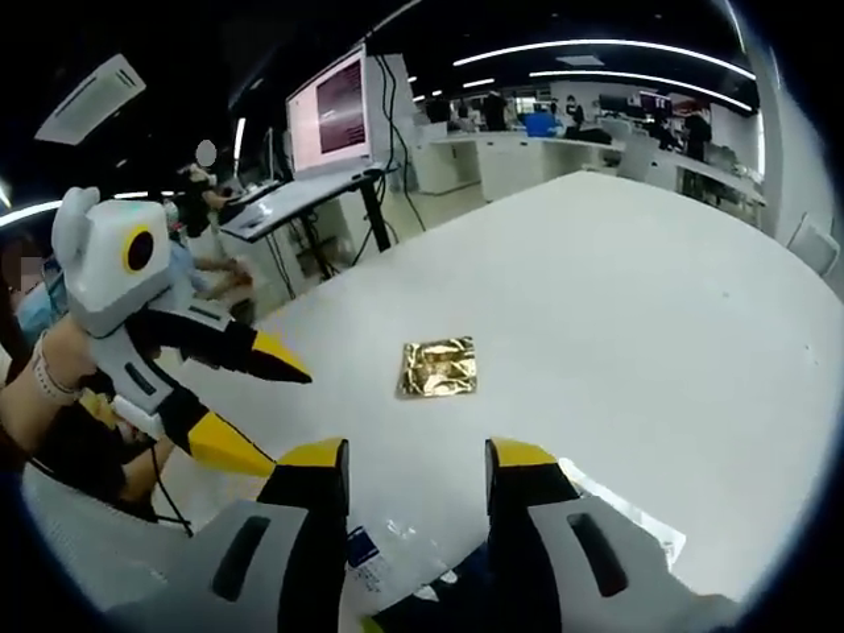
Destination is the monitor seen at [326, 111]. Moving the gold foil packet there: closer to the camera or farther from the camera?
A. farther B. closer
A
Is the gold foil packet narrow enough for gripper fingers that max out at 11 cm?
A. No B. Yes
B
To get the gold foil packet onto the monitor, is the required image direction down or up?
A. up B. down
A
